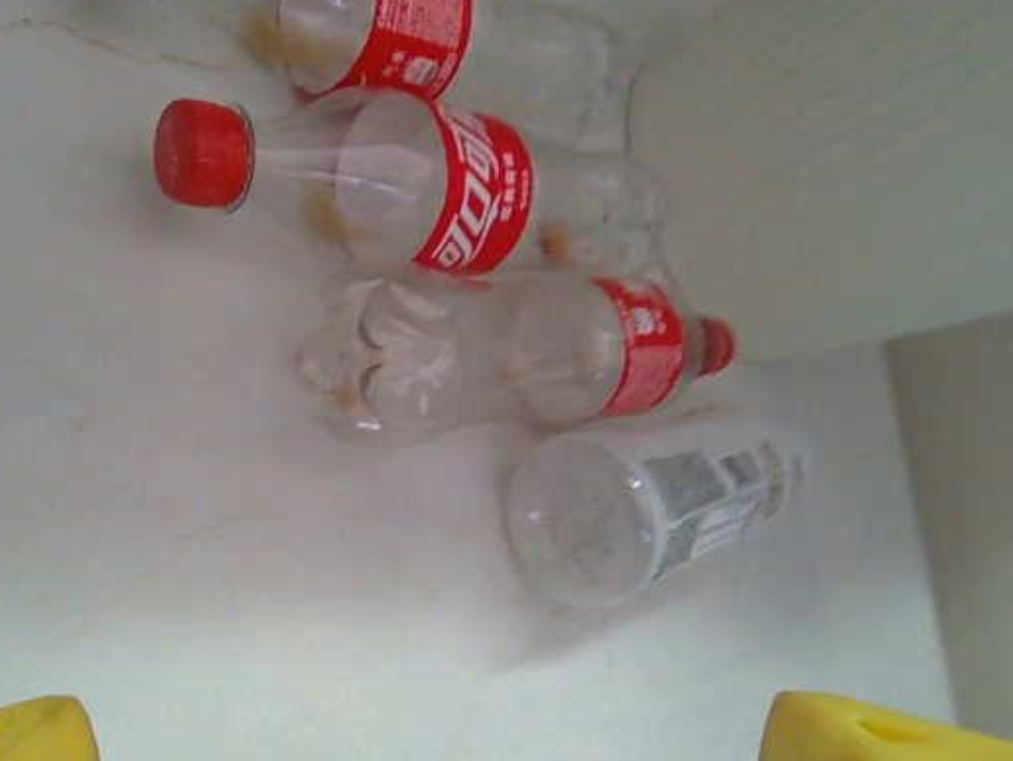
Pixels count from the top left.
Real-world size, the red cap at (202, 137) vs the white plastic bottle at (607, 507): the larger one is the white plastic bottle.
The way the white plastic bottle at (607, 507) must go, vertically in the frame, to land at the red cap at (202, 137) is up.
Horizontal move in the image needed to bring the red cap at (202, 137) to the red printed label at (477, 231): right.
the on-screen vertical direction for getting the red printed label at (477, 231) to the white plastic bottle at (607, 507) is down
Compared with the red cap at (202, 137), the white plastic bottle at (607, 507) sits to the right in the photo.
